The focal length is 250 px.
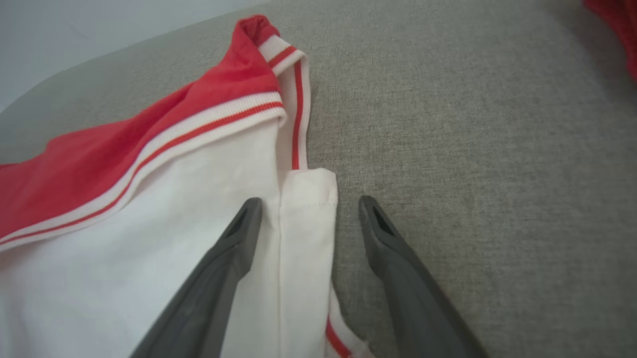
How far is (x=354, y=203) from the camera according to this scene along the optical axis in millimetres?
103

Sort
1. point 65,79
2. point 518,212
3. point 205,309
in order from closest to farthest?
point 205,309, point 518,212, point 65,79

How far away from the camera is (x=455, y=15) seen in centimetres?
14.9

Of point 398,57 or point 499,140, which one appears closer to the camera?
point 499,140

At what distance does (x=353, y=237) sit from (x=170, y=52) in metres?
0.26

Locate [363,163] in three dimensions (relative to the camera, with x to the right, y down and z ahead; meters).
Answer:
(0.020, -0.016, 0.111)

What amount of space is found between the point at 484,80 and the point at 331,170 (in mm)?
87

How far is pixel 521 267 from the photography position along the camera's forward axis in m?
0.08

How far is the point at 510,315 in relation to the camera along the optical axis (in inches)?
2.85

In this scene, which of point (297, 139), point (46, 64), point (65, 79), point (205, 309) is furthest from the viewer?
point (46, 64)

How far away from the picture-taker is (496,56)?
4.79 inches

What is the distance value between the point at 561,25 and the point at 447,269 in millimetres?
151

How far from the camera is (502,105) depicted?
107 millimetres

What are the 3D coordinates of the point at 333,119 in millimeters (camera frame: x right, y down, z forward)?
(8, -42, 129)

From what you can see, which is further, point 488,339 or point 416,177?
point 416,177

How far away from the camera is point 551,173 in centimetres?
8.8

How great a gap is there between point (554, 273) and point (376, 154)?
75 millimetres

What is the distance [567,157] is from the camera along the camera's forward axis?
0.291 feet

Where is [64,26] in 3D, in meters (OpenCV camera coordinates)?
(-0.566, -0.385, 0.510)

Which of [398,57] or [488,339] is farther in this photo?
[398,57]

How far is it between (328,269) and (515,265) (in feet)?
0.20

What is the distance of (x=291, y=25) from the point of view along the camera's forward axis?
7.86 inches

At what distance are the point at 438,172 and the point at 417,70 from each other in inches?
2.60
